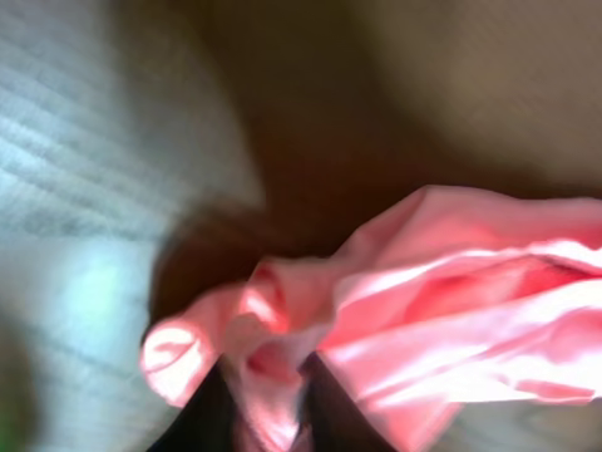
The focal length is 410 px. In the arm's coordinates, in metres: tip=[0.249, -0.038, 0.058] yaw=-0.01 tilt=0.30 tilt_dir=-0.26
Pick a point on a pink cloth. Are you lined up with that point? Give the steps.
Pink cloth: at (487, 296)
Where the gripper would land: (210, 220)
Gap right in the image ≈ 0.131 m
Gap up in the image ≈ -0.053 m
Image right, in the arm's axes = (cos(yaw), sin(yaw)) = (cos(-0.01), sin(-0.01)) = (1.000, -0.010)
Image up, in the arm's axes = (-sin(yaw), cos(yaw)) = (0.010, 1.000)
Move = gap right * image right + gap up * image up = 0.131 * (1.000, -0.010) + (-0.053) * (0.010, 1.000) = (0.130, -0.054) m
Goal = tip + move = (0.249, -0.038) + (0.130, -0.054) = (0.379, -0.092) m
Distance to move = sqrt(0.130^2 + (-0.054)^2) = 0.141 m
Lined up (within 0.02 m)? 0.141 >= 0.02, so no
